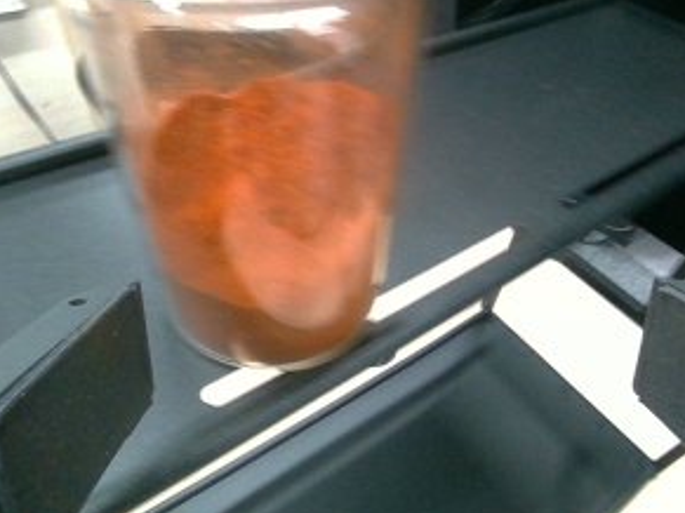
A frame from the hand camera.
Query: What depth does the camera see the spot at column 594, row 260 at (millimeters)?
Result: It's 561 mm away.
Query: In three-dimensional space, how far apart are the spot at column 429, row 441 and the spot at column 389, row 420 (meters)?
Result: About 0.036 m, straight-line.
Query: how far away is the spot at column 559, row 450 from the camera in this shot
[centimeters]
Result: Close to 40.8 cm.
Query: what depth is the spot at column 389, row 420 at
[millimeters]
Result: Approximately 419 mm.
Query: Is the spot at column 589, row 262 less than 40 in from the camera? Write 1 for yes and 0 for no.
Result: 1
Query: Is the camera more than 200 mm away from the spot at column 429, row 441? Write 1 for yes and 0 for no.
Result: 1
